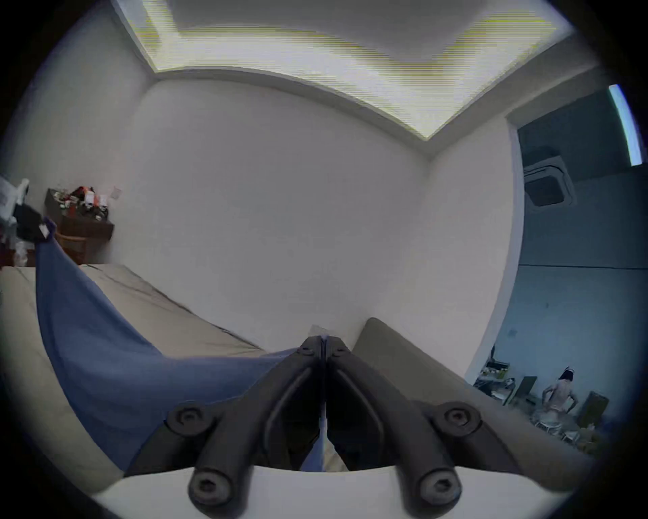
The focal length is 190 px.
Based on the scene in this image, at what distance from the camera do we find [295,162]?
47.44 inches

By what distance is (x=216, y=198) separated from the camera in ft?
3.702

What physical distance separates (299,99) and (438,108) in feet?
3.527

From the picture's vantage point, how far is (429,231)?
1072 mm

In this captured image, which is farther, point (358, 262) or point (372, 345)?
point (358, 262)

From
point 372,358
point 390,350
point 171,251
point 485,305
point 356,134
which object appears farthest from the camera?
point 356,134

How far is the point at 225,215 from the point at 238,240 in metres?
0.191

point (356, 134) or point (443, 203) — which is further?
point (356, 134)

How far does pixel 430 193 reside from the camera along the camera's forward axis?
1.210 metres

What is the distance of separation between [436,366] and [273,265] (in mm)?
1026

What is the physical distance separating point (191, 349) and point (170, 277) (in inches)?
24.08

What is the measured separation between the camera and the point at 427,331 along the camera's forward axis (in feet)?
2.456

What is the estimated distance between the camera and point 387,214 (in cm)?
129.2

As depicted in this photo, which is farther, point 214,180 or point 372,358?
point 214,180

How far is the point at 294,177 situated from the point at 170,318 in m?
1.206

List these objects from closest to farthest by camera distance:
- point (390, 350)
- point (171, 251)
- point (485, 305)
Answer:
point (485, 305) → point (390, 350) → point (171, 251)

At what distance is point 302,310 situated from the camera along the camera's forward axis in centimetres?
120.9

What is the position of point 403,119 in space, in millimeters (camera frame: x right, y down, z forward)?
(618, -1089, 1150)

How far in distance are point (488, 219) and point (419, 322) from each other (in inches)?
22.73

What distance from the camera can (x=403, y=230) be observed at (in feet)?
4.286

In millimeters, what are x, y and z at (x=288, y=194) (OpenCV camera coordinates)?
(-232, -431, 1198)

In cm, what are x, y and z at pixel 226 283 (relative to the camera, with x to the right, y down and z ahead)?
(-62.8, 15.6, 113.9)

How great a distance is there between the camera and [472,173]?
79.6 centimetres
